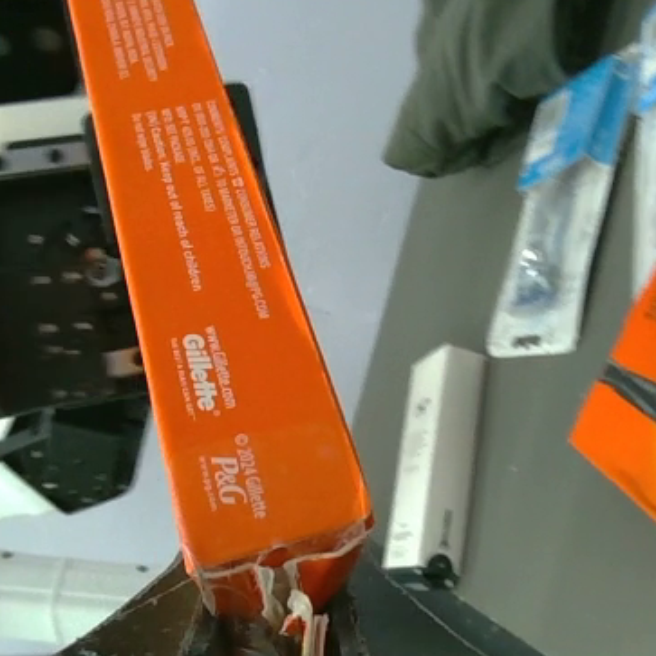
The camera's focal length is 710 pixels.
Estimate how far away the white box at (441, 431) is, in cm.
51.2
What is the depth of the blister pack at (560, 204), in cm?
45.4
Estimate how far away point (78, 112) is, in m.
0.261
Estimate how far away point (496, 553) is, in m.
0.448
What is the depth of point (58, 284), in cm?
24.1
